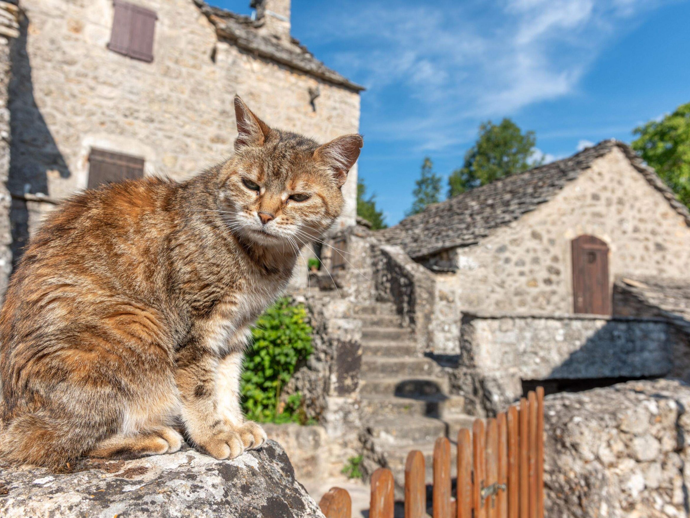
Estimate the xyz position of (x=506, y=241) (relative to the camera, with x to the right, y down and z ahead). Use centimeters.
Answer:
(373, -40, 982)

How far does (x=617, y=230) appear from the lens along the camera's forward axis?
36.2ft

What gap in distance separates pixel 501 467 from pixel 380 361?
4.19m

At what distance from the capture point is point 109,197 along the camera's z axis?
191 cm

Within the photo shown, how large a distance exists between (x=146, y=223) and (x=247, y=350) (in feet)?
2.78

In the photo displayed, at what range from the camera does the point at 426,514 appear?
2320 mm

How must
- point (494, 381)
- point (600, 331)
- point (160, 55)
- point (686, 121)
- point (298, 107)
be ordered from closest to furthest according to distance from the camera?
point (494, 381) < point (600, 331) < point (160, 55) < point (298, 107) < point (686, 121)

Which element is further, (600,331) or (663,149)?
(663,149)

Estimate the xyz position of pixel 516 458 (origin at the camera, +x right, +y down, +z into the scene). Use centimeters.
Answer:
(124, 145, 308)

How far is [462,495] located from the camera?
7.99 feet

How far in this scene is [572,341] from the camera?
23.0 feet

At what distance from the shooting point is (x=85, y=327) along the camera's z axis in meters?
1.46

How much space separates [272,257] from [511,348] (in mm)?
5278

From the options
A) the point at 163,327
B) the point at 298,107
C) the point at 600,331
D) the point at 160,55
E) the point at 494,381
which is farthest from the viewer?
the point at 298,107

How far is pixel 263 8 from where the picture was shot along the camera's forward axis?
35.1 ft

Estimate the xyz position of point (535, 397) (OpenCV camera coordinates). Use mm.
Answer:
(1553, 1126, 3462)

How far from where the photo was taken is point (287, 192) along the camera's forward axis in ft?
6.53

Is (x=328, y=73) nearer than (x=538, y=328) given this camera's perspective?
No

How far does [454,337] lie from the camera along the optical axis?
9271mm

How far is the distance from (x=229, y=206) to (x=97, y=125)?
7837 mm

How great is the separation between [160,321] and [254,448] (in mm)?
626

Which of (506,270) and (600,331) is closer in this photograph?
(600,331)

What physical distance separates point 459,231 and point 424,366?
465cm
